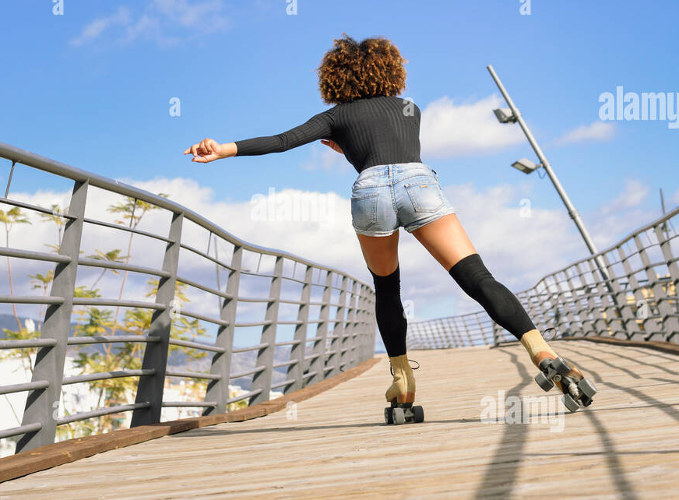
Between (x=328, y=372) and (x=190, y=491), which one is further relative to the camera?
(x=328, y=372)

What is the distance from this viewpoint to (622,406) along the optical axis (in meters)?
4.12

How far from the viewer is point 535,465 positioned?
260 centimetres

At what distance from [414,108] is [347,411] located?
2.41m

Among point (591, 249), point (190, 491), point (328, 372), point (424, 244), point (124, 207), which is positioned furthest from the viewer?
point (591, 249)

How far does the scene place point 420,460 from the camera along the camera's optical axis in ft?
9.67

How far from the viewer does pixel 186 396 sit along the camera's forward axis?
947 inches

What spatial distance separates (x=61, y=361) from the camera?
3.80 metres

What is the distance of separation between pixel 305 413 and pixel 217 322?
2.95 ft

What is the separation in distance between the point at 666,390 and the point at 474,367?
5.63m

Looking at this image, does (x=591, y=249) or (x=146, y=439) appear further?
(x=591, y=249)

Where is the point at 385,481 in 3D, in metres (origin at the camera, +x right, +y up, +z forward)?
(0.14, -0.71, 2.57)

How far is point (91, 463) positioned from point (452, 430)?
1607 millimetres

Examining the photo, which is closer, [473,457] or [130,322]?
[473,457]

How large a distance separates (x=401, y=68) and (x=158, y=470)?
90.1 inches

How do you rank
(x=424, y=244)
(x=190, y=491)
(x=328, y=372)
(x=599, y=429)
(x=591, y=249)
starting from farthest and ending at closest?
(x=591, y=249) > (x=328, y=372) > (x=424, y=244) > (x=599, y=429) > (x=190, y=491)

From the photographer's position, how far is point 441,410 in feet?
16.7

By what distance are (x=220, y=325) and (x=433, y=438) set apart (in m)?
2.99

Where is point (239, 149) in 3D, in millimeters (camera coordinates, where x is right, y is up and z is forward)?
(-442, 445, 3674)

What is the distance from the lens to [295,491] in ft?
8.30

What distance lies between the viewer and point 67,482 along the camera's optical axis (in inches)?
121

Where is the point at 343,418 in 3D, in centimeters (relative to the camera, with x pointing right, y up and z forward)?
(2, -103, 515)

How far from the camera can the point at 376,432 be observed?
4.05 metres
